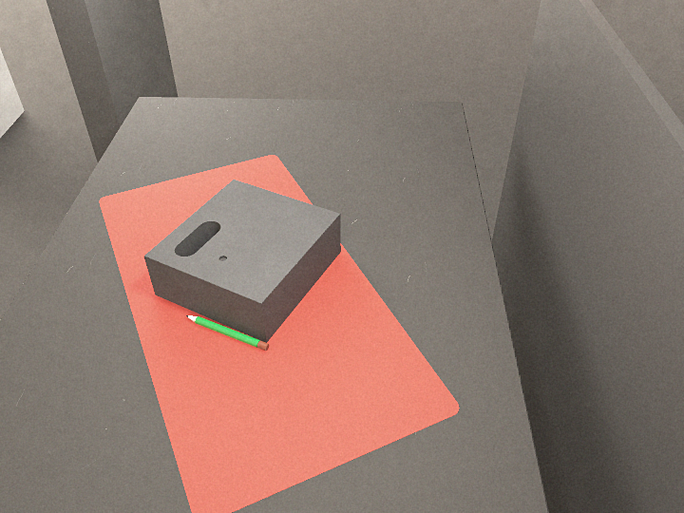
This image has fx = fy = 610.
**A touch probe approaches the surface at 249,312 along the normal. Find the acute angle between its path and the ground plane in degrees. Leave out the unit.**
0

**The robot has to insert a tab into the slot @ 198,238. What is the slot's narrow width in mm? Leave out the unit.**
34

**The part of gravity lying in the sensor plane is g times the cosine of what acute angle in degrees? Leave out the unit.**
42

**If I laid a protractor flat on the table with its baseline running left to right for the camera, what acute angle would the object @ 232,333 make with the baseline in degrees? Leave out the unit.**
26

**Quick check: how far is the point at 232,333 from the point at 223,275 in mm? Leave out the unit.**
83

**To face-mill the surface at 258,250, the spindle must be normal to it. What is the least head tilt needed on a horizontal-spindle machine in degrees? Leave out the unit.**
90

